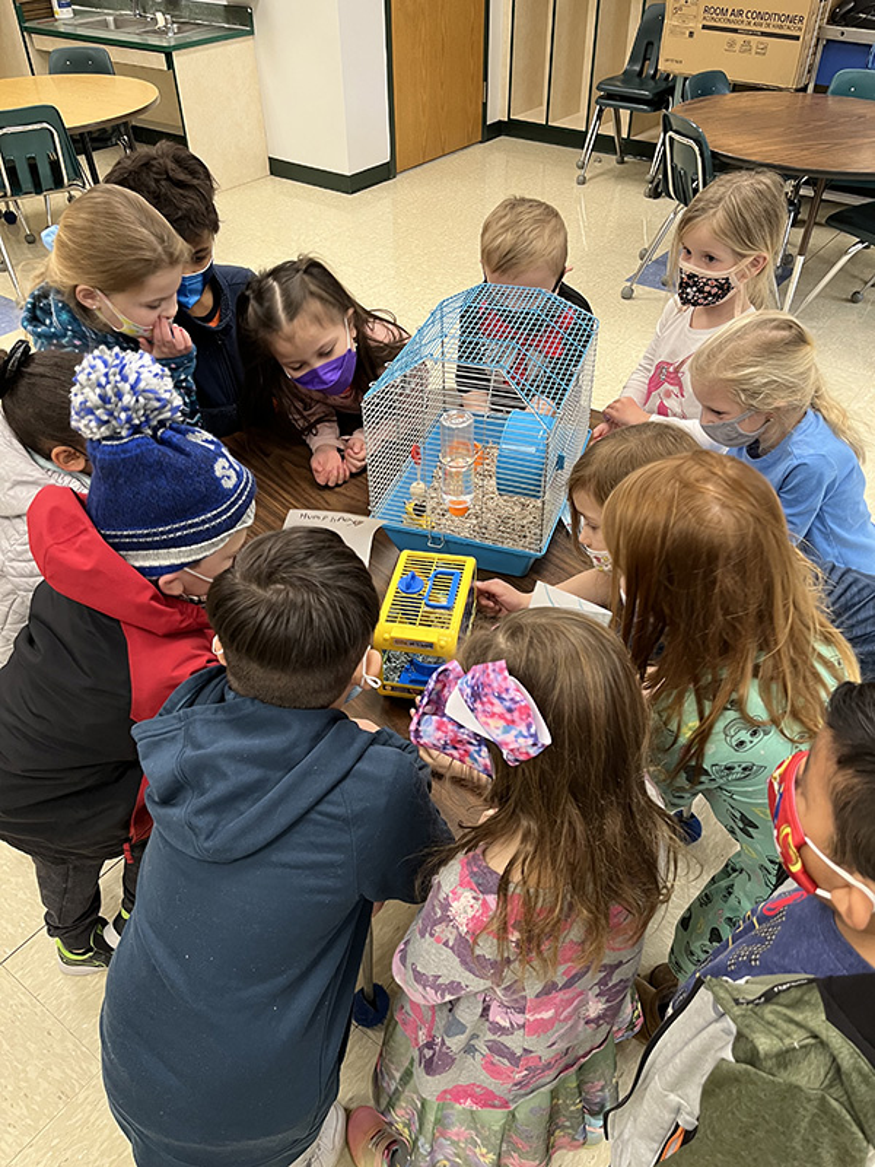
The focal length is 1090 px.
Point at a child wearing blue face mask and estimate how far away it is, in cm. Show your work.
Position in the image: (200, 276)
Edge pixels: (162, 142), (238, 428)
Size in the image = sqrt((238 - 162)^2 + (428 - 142)^2) = 296 px
Physical size: about 50.6 cm
Distance from the camera = focal length * physical size / size in the image = 1090 * 50.6 / 296 = 186.3 cm
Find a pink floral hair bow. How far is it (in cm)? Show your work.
Position in the image: (479, 716)
Edge pixels: (419, 703), (549, 731)
Size in the image = sqrt((549 - 419)^2 + (731 - 703)^2) = 133 px
Physical size: about 12.8 cm
Distance from the camera = focal length * physical size / size in the image = 1090 * 12.8 / 133 = 104.9 cm
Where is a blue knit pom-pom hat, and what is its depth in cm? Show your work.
Position in the image: (155, 467)
Edge pixels: (94, 353), (204, 557)
Size in the image = sqrt((204 - 94)^2 + (557 - 353)^2) = 232 px
Physical size: about 27.0 cm
Distance from the camera = focal length * physical size / size in the image = 1090 * 27.0 / 232 = 126.9 cm
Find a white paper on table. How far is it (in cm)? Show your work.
Position in the image: (343, 527)
Edge pixels: (289, 512), (372, 539)
Size in the image = sqrt((372 - 289)^2 + (539 - 512)^2) = 87 px
Physical size: about 13.1 cm
Distance from the camera = focal length * physical size / size in the image = 1090 * 13.1 / 87 = 164.1 cm
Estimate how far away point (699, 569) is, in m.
1.20
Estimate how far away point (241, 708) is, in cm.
114.0
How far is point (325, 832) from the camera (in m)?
1.14
